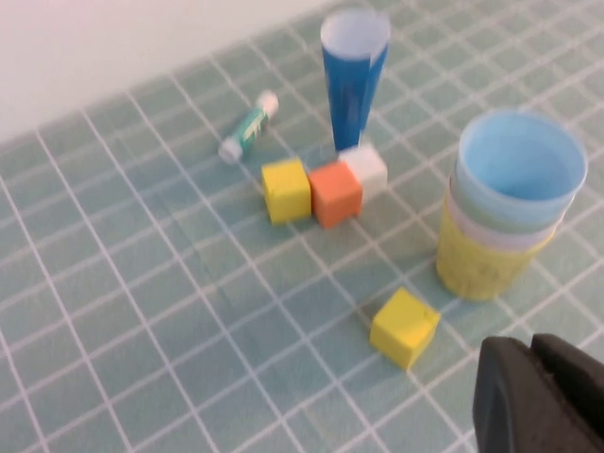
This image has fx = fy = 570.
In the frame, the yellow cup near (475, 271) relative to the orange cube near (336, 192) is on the right.
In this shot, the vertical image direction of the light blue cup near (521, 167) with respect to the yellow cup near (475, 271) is up.
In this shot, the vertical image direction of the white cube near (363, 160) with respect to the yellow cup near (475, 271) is up.
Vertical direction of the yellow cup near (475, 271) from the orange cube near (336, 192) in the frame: down
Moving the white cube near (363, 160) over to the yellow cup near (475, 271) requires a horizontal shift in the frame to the right.
